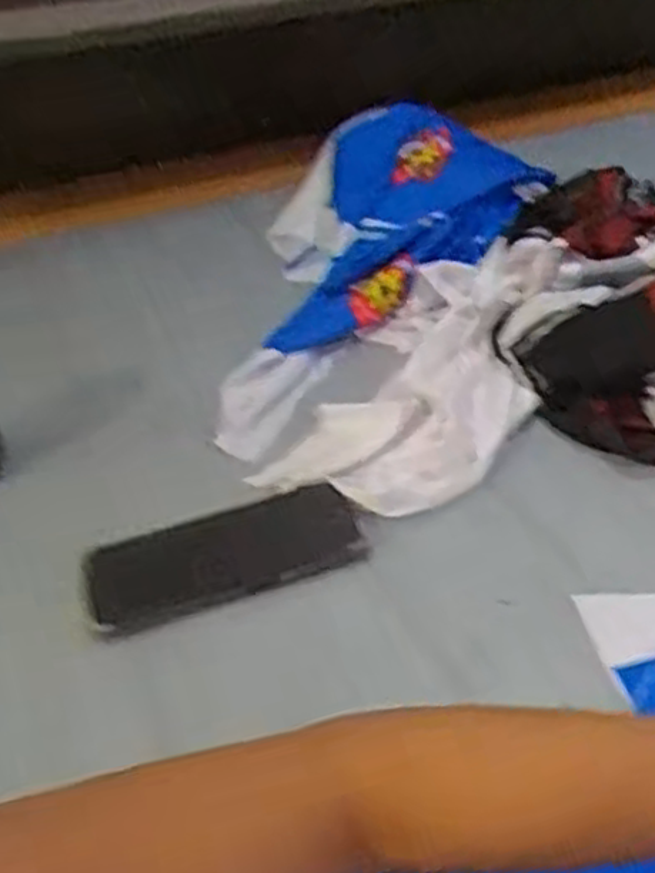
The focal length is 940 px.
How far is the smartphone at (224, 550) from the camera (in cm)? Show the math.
Opposite edges: (86, 600), (356, 515)
Actual size across the line of sight ≈ 18.3 cm
Size in the image = √((356 − 86)² + (600 − 515)²) = 283 px
Distance = focal length × actual size ÷ size in the image = 940 × 18.3 ÷ 283 = 60.8 cm
